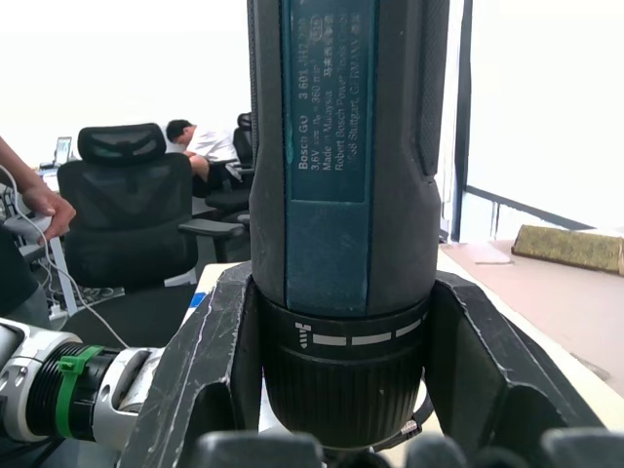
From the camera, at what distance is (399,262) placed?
0.219 ft

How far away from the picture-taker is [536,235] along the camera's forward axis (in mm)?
609

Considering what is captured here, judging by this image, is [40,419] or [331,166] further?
[40,419]

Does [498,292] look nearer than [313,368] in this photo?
No

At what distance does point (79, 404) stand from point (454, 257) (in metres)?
0.543

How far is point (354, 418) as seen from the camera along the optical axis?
0.250 ft

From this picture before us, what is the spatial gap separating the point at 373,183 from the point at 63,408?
24.4cm

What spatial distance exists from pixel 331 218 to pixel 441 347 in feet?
0.116

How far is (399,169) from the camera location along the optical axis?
63 mm

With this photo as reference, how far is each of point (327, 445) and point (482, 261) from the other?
0.583 m

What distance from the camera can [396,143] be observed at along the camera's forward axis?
6.2 cm

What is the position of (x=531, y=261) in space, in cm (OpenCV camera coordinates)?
(34.3, 4.7, 59.1)

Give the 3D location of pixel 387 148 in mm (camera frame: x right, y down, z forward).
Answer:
(12, -13, 62)

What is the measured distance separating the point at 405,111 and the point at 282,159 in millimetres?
21

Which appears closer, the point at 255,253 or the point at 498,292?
the point at 255,253

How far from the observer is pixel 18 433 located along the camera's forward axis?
0.219 meters

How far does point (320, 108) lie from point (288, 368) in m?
0.049

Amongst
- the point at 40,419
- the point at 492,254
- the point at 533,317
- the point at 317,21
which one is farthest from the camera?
the point at 492,254

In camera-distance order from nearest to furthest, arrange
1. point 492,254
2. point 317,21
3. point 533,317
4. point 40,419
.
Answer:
point 317,21
point 40,419
point 533,317
point 492,254

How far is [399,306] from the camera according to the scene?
69 millimetres

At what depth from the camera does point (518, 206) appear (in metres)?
1.156

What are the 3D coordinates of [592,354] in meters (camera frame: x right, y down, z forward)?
(0.268, 0.117, 0.362)

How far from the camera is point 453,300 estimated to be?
72mm
